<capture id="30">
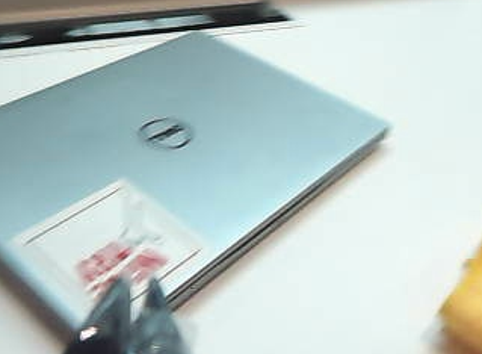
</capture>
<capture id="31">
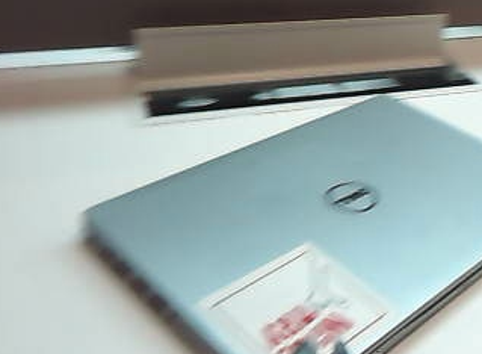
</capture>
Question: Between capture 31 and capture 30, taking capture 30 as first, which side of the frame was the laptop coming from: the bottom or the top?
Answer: the top

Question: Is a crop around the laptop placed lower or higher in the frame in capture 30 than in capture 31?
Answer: higher

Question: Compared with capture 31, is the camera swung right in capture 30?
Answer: yes

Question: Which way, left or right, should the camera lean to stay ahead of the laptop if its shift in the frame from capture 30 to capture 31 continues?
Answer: right

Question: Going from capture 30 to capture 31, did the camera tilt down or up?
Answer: up

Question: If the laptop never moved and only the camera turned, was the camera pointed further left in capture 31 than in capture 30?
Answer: yes

